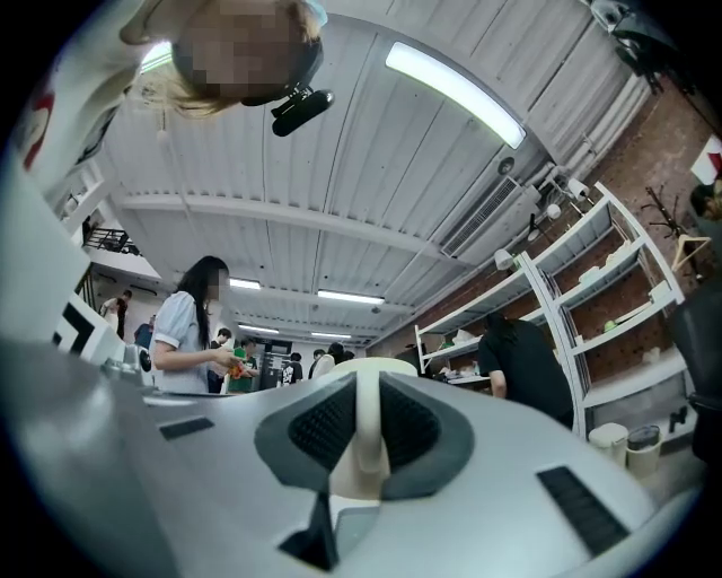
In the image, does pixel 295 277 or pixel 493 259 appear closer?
pixel 493 259

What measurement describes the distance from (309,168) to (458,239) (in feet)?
6.93

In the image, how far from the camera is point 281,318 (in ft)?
17.60

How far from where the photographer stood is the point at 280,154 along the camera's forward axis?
1433 millimetres

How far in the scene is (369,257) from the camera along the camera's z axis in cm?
294.3

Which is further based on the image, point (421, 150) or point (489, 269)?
point (489, 269)

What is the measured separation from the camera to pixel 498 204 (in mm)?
1615

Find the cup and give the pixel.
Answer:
(642, 455)

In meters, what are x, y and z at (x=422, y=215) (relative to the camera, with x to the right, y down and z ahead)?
(0.796, -0.991, 2.175)

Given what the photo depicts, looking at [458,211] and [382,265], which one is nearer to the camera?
[458,211]

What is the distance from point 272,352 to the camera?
19.430 feet

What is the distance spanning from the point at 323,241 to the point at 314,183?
0.94m

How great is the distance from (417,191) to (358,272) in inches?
72.43

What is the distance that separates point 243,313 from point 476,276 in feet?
21.58

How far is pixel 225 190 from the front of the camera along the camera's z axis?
165.6cm

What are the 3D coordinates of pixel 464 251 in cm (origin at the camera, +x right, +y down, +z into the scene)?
(148.8, -53.8, 231.1)

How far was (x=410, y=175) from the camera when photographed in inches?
67.37

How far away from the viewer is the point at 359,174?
1704 mm
